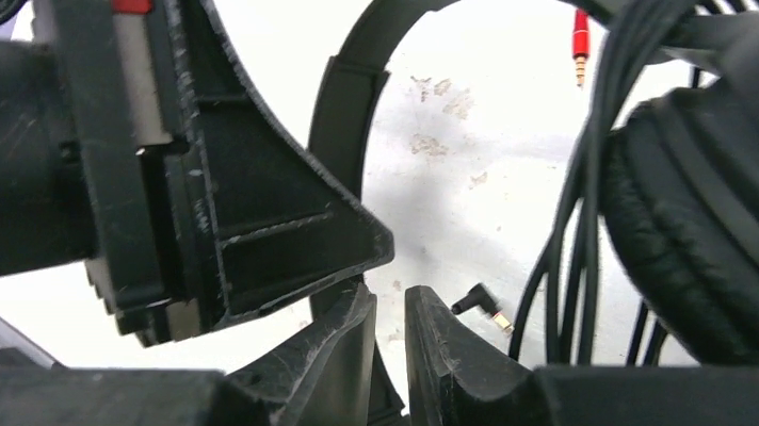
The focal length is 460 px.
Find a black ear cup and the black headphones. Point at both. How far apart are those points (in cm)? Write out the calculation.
Black ear cup: at (725, 311), depth ≈ 7.3 cm
Black headphones: at (725, 194), depth ≈ 7.1 cm
Difference across the image ≈ 1.9 cm
Depth difference = 7.3 - 7.1 = 0.2 cm
Distance = √(difference across the image² + depth difference²) = √(1.9² + 0.2²) = 1.9 cm
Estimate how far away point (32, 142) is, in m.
0.10
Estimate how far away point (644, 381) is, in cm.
3.3
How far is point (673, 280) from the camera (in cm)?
7.7
